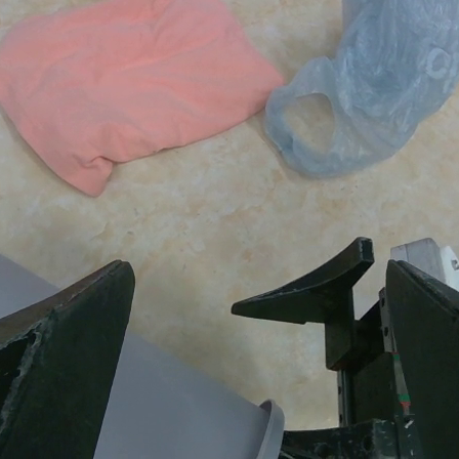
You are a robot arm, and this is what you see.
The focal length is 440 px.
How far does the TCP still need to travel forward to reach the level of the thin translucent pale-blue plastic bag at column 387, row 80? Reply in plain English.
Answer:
The thin translucent pale-blue plastic bag lies ahead of the gripper tips, along the gripper axis, by 38.1 cm.
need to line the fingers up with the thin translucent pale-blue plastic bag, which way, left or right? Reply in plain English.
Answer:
With the gripper as reference, the thin translucent pale-blue plastic bag sits to the right.
